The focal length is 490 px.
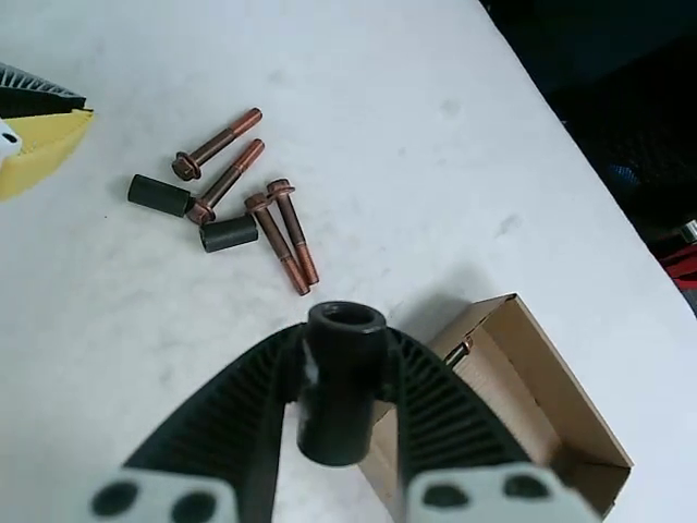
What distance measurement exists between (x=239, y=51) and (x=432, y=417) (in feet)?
1.101

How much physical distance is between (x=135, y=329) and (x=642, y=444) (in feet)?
1.369

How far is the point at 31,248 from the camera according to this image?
28.1cm

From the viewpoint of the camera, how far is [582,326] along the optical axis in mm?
426

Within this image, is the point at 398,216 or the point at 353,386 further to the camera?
the point at 398,216

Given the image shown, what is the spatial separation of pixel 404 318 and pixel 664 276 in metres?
0.292

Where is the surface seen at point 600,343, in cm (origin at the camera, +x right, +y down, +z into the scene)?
(21.1, 7.1, 42.9)

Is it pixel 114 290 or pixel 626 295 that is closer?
pixel 114 290

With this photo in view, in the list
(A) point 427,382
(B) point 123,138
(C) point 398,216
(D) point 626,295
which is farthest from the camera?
(D) point 626,295

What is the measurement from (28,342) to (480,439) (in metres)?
0.273

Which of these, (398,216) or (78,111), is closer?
(78,111)

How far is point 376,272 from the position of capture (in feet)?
1.186

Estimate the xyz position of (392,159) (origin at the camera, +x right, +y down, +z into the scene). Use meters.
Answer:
(0.027, -0.081, 0.388)

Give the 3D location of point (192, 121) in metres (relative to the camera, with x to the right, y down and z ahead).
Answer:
(-0.112, -0.095, 0.333)

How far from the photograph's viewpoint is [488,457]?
0.085m

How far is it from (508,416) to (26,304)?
328 millimetres

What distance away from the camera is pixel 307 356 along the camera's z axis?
0.400 ft

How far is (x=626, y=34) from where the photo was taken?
0.506 meters

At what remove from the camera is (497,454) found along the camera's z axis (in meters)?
0.086

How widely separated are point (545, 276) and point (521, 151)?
0.114 metres

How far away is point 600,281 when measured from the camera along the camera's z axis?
1.462 ft

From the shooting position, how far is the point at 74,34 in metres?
0.316

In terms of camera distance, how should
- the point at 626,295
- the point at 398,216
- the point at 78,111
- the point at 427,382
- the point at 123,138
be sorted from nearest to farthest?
the point at 427,382 → the point at 78,111 → the point at 123,138 → the point at 398,216 → the point at 626,295
